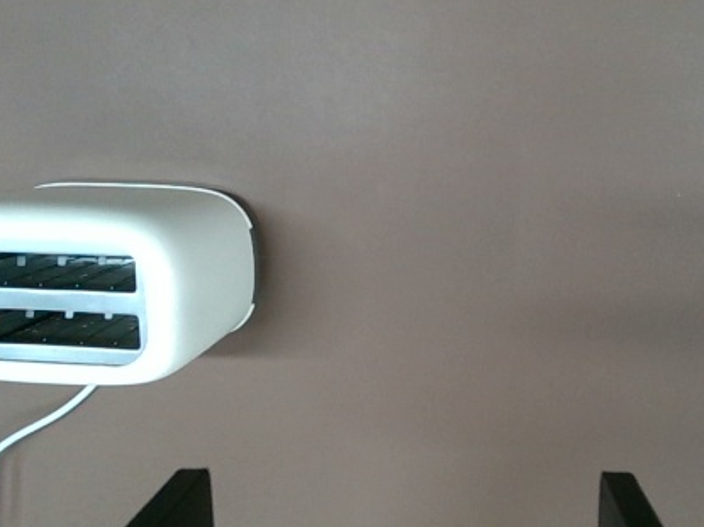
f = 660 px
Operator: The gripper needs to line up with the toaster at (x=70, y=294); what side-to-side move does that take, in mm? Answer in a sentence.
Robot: The lateral shift required before the jaws line up with the toaster at (x=70, y=294) is 260 millimeters left.
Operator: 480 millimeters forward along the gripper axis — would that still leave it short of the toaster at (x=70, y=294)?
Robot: Nope
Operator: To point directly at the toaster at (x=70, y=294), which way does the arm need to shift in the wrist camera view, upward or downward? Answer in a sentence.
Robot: In the wrist camera image, pointing straight at the toaster at (x=70, y=294) requires the gripper to move up.
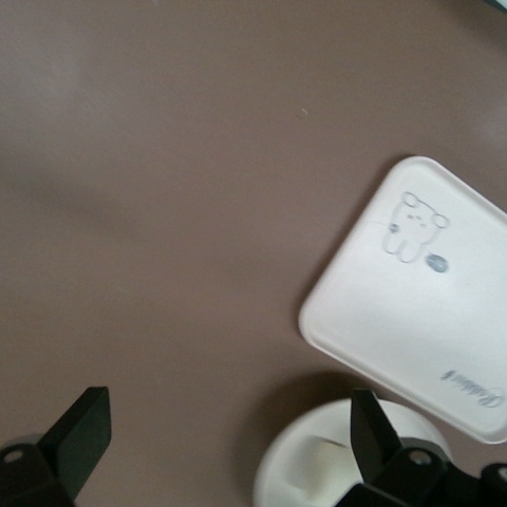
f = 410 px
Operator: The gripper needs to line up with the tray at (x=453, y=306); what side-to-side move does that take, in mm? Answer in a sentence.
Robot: The lateral shift required before the jaws line up with the tray at (x=453, y=306) is 228 millimeters right.
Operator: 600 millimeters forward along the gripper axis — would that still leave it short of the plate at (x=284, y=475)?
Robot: Nope
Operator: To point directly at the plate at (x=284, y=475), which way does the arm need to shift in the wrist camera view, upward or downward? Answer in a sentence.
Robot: In the wrist camera image, pointing straight at the plate at (x=284, y=475) requires the gripper to move down.
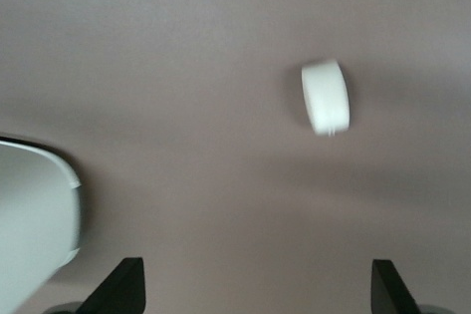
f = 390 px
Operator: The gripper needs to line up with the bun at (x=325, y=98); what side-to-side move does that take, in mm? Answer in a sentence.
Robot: The lateral shift required before the jaws line up with the bun at (x=325, y=98) is 48 millimeters right.
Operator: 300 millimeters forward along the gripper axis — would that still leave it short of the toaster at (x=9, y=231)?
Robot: Nope
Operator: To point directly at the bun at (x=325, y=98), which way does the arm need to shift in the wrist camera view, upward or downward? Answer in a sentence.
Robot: In the wrist camera image, pointing straight at the bun at (x=325, y=98) requires the gripper to move up.
